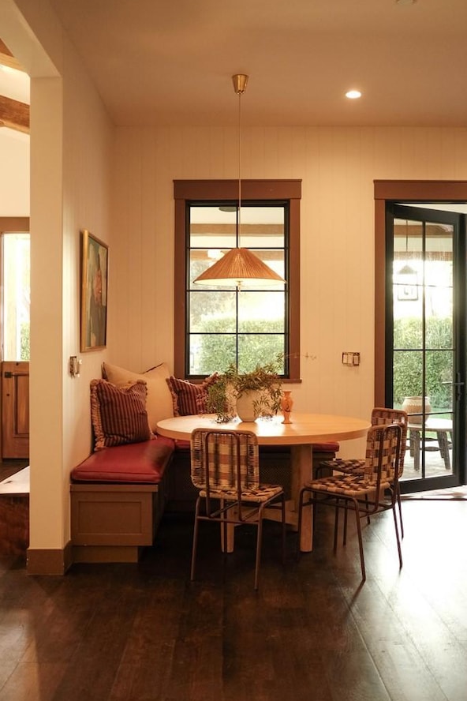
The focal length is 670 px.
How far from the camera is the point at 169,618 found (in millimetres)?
3198

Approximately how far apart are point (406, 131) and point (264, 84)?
1.61m

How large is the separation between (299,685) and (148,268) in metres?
3.89

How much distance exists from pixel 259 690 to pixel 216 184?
13.8ft

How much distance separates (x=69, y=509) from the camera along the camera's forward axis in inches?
158

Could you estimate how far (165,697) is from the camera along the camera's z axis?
2.49 meters

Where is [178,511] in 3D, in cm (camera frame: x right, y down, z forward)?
(-42, 122, 514)

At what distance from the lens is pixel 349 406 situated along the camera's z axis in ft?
19.1

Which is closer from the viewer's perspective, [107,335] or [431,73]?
[431,73]

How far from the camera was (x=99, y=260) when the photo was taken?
496cm

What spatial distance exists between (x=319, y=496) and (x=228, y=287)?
1.92 meters

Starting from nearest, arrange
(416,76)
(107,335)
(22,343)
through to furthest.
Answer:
(416,76) < (107,335) < (22,343)

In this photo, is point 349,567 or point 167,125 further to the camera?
point 167,125

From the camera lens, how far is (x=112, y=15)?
12.3 feet

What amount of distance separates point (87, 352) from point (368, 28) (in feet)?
8.75

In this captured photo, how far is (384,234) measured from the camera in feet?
19.0

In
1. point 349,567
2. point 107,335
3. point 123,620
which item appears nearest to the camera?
point 123,620

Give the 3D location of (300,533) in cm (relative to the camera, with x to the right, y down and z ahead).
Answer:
(42, 114, 422)

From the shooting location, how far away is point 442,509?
5.32 m

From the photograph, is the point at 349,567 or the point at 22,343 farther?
the point at 22,343

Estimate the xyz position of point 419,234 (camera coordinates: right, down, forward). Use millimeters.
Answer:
(1637, -1018, 5938)

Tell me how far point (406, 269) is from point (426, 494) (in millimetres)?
1948

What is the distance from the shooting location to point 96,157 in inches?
195
